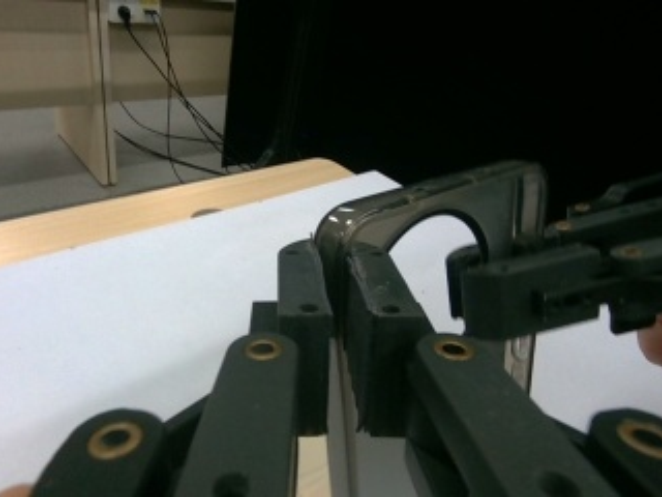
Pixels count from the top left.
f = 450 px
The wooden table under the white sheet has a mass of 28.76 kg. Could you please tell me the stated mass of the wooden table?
The wooden table has a stated mass of 28.76 kg.
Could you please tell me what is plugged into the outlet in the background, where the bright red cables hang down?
The cables are black, not red.
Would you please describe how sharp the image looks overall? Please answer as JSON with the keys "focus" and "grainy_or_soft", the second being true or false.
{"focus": "somewhat soft", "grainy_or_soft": true}
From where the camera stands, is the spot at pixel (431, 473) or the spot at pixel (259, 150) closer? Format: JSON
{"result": "spot at pixel (431, 473)"}
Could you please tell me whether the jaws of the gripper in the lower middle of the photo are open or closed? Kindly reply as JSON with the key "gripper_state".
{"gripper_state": "closed"}
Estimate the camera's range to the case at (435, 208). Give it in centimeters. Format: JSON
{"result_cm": 12.5}
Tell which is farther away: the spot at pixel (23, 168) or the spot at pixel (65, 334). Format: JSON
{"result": "spot at pixel (23, 168)"}
